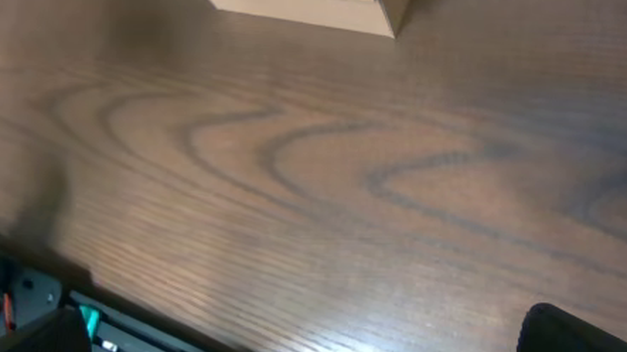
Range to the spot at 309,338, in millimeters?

349 mm.

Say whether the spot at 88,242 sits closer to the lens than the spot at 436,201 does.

No.

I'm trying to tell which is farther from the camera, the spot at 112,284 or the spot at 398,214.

The spot at 112,284.

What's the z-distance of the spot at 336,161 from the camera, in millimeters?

377 mm.

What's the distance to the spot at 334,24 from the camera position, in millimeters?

405 mm.

